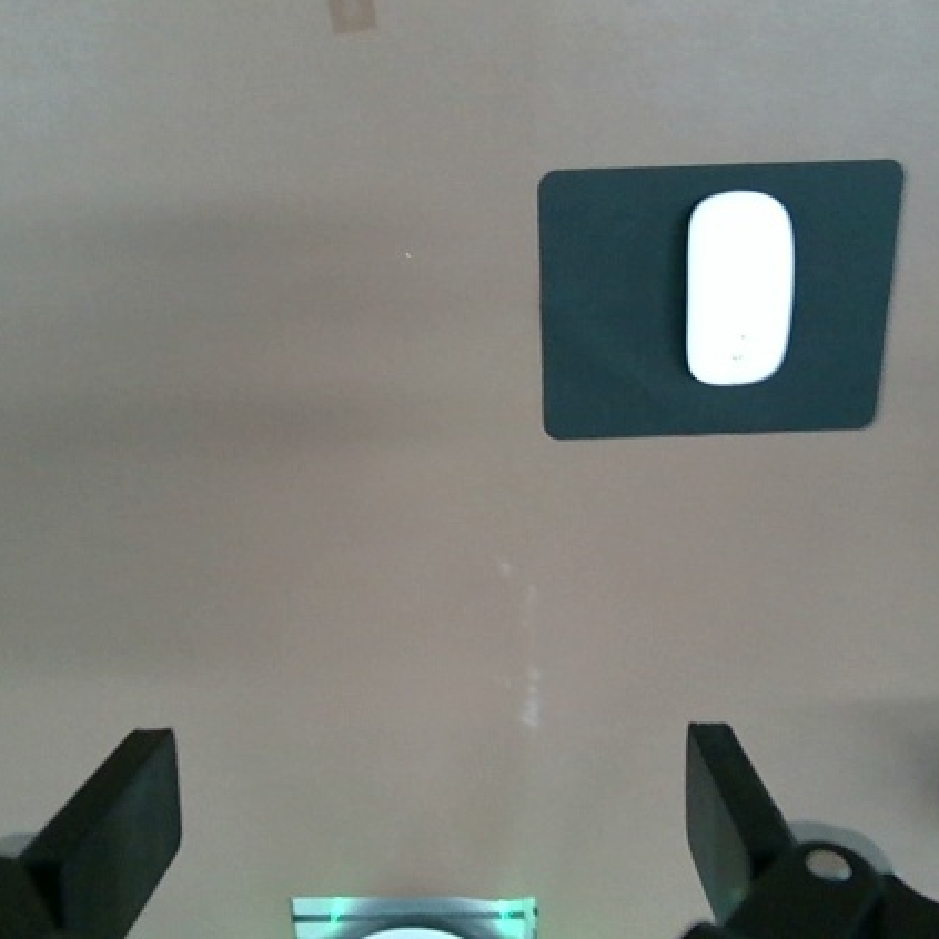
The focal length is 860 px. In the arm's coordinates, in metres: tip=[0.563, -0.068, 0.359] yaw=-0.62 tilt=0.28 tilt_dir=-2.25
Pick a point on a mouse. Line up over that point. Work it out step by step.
Mouse: at (742, 229)
Spot straight below the gripper: (482, 296)
Error right in the image ≈ 0.148 m
Error up in the image ≈ 0.038 m
Image right, in the arm's axes = (cos(yaw), sin(yaw)) = (cos(-0.62), sin(-0.62)) = (0.814, -0.581)
Image up, in the arm's axes = (-sin(yaw), cos(yaw)) = (0.581, 0.814)
Move = error right × image right + error up × image up = 0.148 × (0.814, -0.581) + 0.038 × (0.581, 0.814) = (0.143, -0.055) m
Target = tip + move = (0.563, -0.068) + (0.143, -0.055) = (0.706, -0.123) m
Distance to move = √(0.143² + (-0.055)²) = 0.153 m
Lined up to begin with (within 0.02 m)? 0.153 ≥ 0.02, so no
